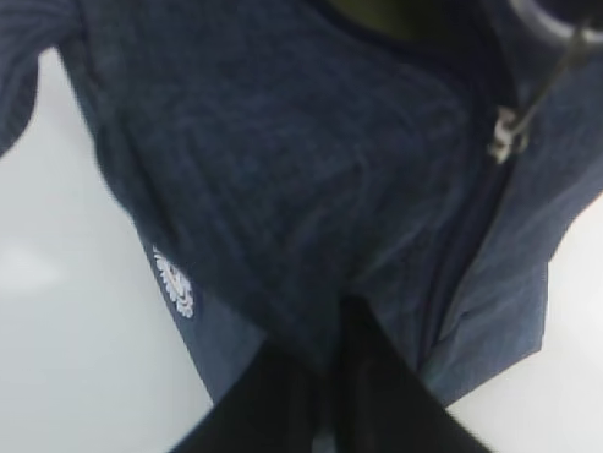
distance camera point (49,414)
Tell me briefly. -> Its depth is about 9.2 in.
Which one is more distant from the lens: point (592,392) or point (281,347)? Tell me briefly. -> Point (592,392) is more distant.
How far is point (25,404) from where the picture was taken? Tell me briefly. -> 9.2 in.
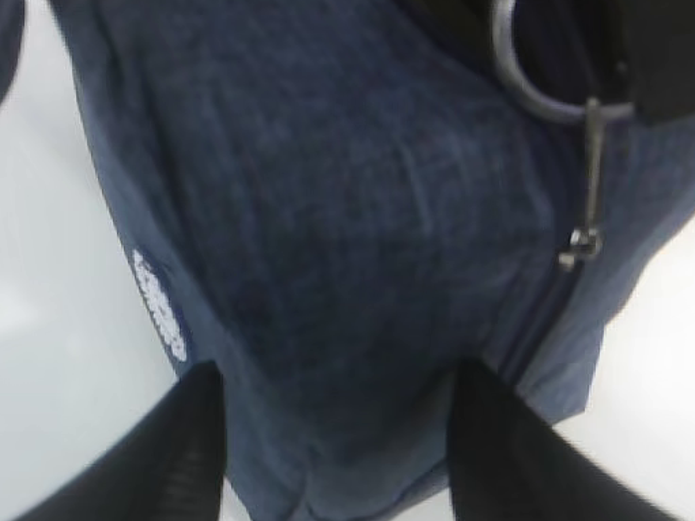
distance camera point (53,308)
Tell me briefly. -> Its depth is about 10.0 in.
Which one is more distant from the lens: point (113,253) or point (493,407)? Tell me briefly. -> Point (113,253) is more distant.
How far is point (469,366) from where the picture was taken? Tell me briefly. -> 4.5 in.
